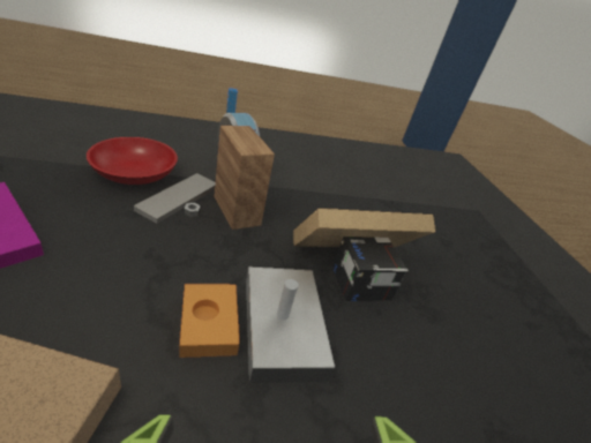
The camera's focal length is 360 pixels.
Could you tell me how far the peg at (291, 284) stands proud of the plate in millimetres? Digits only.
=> 39
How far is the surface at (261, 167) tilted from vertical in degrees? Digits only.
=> 0
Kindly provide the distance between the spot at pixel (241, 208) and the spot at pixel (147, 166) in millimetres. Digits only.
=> 171
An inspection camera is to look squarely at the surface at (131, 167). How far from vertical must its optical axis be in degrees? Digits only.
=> 0
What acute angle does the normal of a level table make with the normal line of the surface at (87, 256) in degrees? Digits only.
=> 0
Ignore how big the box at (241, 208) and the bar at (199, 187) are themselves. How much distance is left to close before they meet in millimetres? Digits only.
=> 11
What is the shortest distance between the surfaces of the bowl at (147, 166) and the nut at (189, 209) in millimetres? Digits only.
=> 51
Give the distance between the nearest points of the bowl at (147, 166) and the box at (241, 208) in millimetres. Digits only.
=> 58
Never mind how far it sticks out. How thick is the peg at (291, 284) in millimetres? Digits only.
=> 11
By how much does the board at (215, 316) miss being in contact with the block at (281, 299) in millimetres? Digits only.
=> 9
